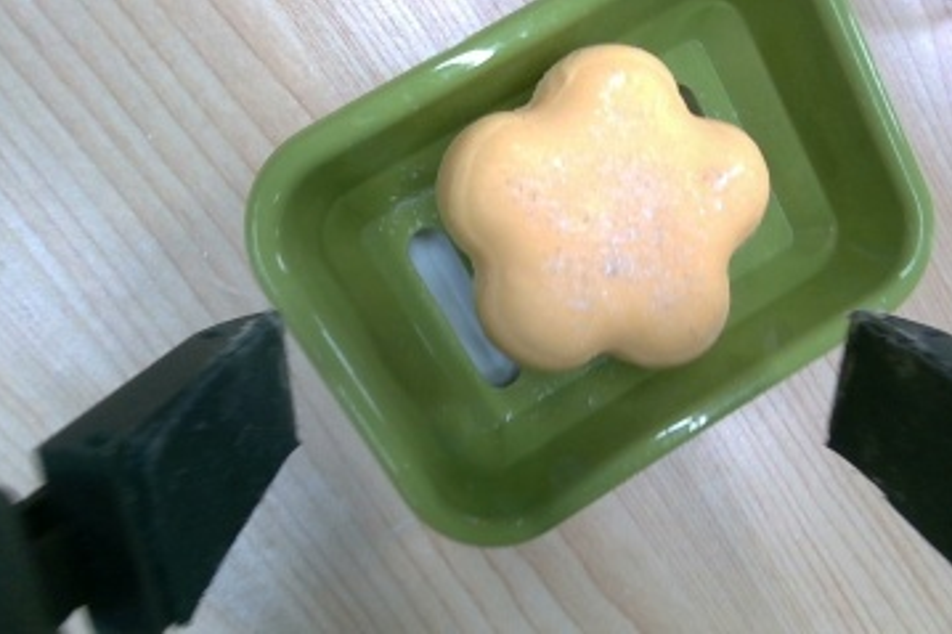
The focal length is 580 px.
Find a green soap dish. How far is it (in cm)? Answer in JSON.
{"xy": [314, 263], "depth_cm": 11.1}
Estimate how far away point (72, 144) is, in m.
0.130
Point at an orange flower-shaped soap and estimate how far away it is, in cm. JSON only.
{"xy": [605, 208], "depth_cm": 8.8}
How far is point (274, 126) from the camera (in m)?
0.134
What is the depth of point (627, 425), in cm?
11.7
